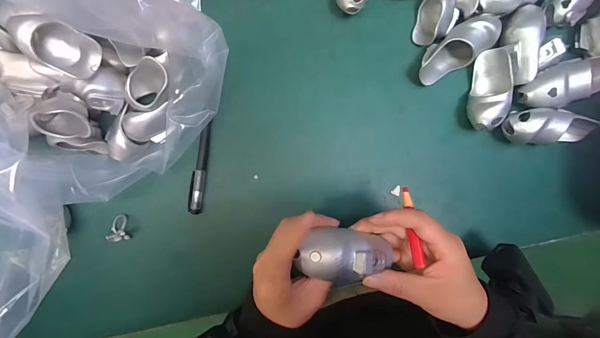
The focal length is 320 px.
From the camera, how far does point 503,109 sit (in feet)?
0.998

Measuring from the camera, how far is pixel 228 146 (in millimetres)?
334

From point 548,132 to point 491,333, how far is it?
0.192 meters

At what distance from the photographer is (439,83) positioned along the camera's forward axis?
33.3 centimetres

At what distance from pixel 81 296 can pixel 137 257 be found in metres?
0.062

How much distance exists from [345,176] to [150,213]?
0.206m

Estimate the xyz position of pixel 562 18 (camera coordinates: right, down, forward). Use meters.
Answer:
(0.262, -0.150, 0.310)

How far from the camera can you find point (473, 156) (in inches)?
13.18

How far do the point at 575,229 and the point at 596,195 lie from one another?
0.043 metres

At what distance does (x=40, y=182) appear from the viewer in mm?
288

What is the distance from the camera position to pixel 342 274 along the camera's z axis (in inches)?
8.97

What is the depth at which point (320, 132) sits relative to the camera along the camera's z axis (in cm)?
33.7

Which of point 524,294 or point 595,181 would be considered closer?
point 524,294

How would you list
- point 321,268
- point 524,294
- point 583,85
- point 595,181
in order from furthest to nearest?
1. point 595,181
2. point 583,85
3. point 524,294
4. point 321,268

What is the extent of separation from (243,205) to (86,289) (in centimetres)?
17.5

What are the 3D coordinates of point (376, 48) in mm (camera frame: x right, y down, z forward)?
(81, -128, 334)

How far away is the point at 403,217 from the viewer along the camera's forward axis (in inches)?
9.23

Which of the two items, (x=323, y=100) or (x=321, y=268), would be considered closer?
(x=321, y=268)

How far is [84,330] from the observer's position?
1.040 ft

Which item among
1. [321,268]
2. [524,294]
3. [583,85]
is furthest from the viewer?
[583,85]

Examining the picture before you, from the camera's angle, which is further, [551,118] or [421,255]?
[551,118]

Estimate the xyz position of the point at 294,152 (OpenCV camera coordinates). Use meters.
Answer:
(-0.006, -0.017, 0.338)

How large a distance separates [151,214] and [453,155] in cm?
32.1
